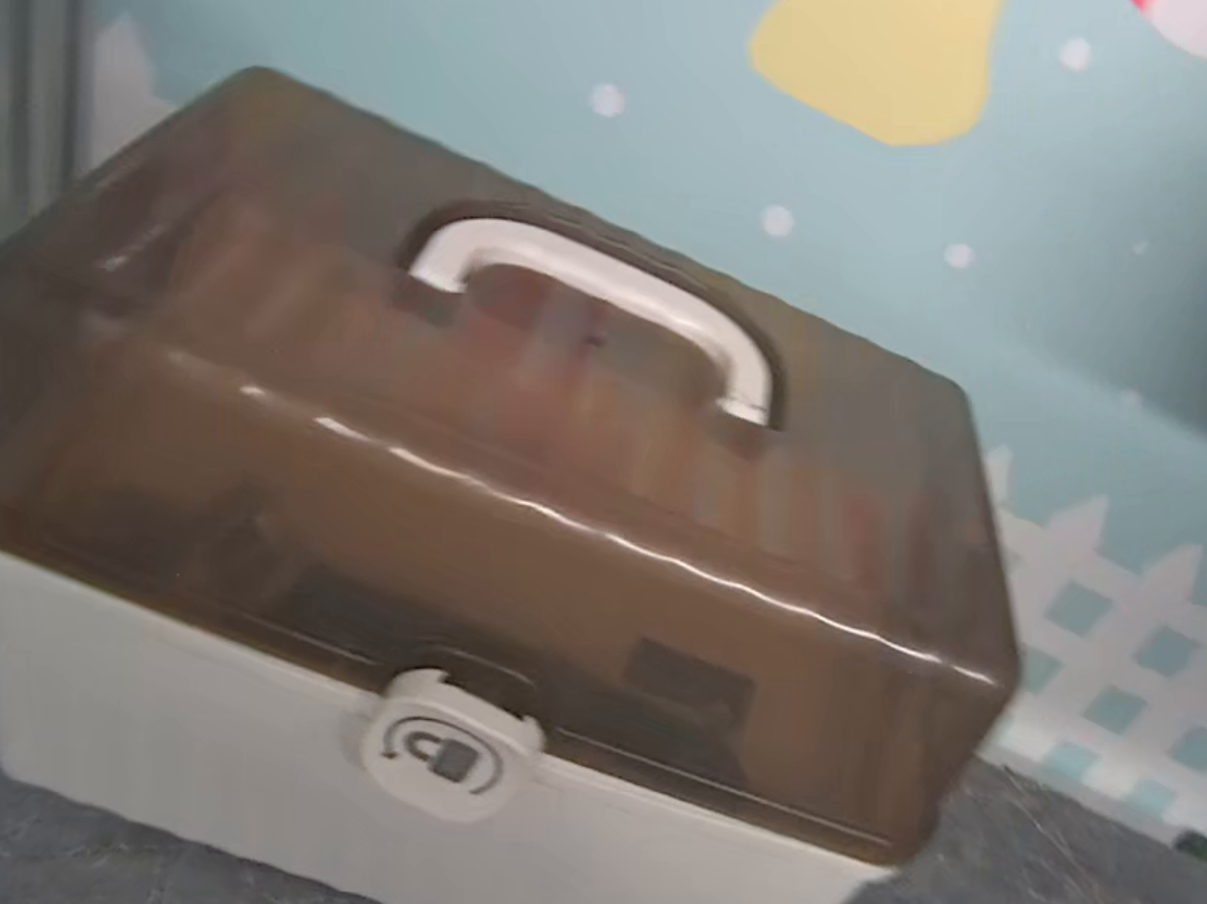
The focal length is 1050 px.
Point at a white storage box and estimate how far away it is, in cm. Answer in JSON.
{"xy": [490, 572], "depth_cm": 28.9}
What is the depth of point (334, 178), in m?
0.360
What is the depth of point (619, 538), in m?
0.292
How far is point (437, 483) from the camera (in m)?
0.283
